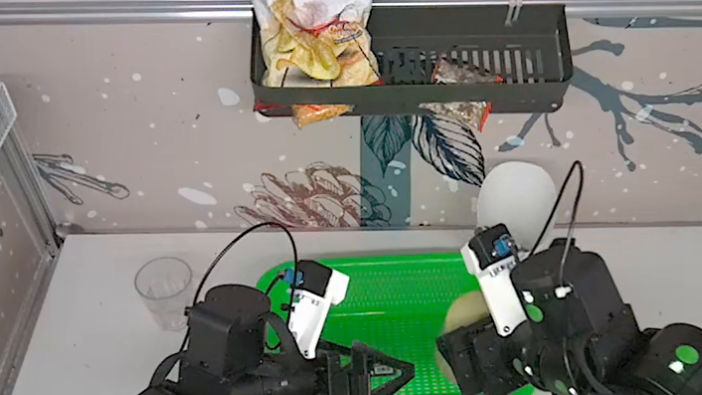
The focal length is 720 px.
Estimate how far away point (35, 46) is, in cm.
100.7
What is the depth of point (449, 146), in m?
1.178
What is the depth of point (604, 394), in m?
0.512
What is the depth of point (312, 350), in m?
0.681
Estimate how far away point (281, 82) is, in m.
0.885
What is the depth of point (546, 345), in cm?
55.4
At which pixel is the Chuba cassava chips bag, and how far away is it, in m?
(318, 29), 0.880 m
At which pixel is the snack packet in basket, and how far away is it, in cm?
(445, 72), 92.5 cm
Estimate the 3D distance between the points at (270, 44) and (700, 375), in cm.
63.5
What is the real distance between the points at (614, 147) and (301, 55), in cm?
58.8
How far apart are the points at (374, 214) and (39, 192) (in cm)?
56.3
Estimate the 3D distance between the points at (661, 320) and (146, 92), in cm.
85.6
